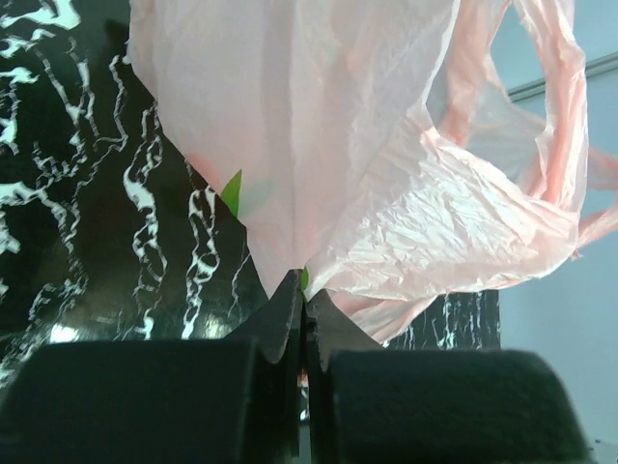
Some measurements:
### Quick one: pixel x=115, y=389 or pixel x=507, y=324, which is farther out from the camera?
In this photo, of pixel x=507, y=324 and pixel x=115, y=389, the more distant one is pixel x=507, y=324.

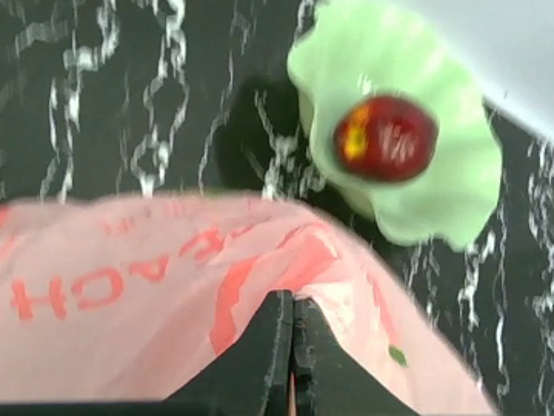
### Quick one: pixel x=279, y=415 or pixel x=527, y=113, which is farther out from the camera?
In this photo, of pixel x=527, y=113 and pixel x=279, y=415, the more distant one is pixel x=527, y=113.

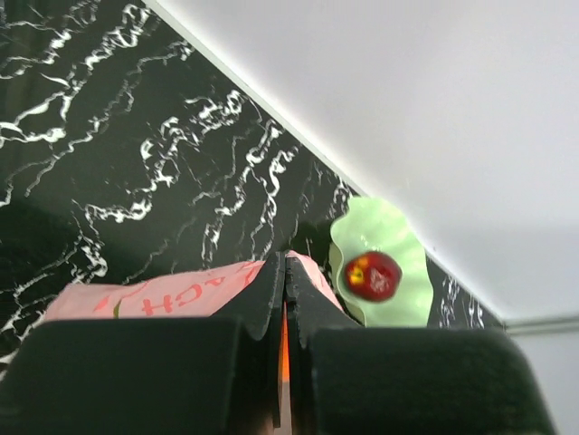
### Quick one: pixel x=64, y=256 or pixel x=544, y=115, which is farther out from the camera?
In this photo, of pixel x=544, y=115 and pixel x=64, y=256, the more distant one is pixel x=544, y=115.

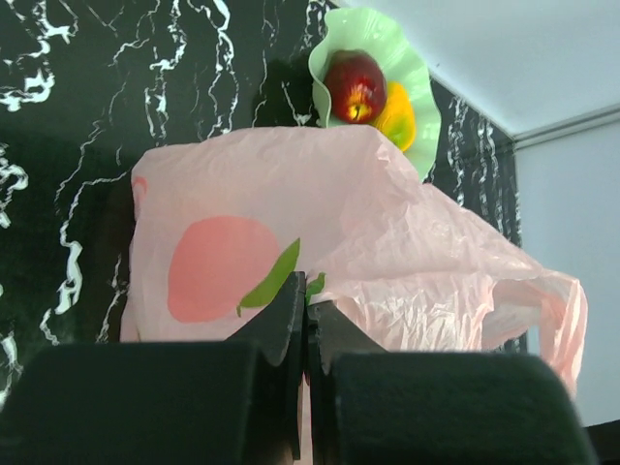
### Quick one: pixel x=454, y=23 or pixel x=194, y=38, which is farther out from the camera?
In this photo, of pixel x=194, y=38 and pixel x=454, y=23, the more distant one is pixel x=454, y=23.

